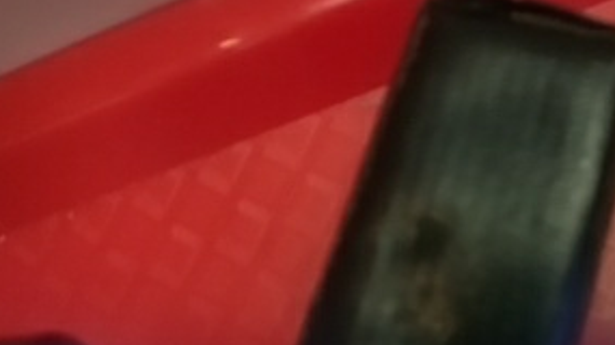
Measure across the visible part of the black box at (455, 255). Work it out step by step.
Actual size ~ 2.3 cm
Opposite edges: (344, 224), (590, 294)
Size in the image = sqrt((590 - 344)**2 + (294 - 224)**2) = 256 px
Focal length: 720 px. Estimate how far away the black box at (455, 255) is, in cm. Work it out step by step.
Distance from the camera = focal length * actual size / size in the image = 720 * 2.3 / 256 = 6.5 cm
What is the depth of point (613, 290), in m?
0.098
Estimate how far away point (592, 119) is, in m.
0.063
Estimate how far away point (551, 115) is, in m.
0.064
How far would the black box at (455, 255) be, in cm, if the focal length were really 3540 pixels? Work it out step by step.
Distance from the camera = focal length * actual size / size in the image = 3540 * 2.3 / 256 = 31.8 cm
